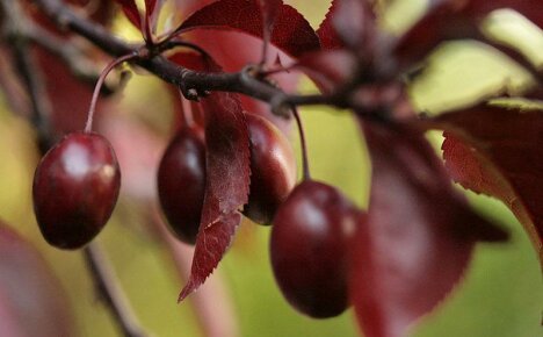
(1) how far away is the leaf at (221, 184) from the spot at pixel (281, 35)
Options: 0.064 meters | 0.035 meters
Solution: 0.035 meters
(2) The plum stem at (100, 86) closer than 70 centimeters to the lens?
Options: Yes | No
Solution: Yes
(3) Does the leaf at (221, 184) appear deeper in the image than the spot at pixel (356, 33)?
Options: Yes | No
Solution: Yes
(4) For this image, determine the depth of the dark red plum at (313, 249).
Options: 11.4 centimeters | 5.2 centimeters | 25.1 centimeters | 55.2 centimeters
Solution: 25.1 centimeters
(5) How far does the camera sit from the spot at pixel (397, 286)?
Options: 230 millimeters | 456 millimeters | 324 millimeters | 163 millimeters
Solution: 230 millimeters
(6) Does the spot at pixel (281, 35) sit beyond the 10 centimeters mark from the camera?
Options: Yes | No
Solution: Yes
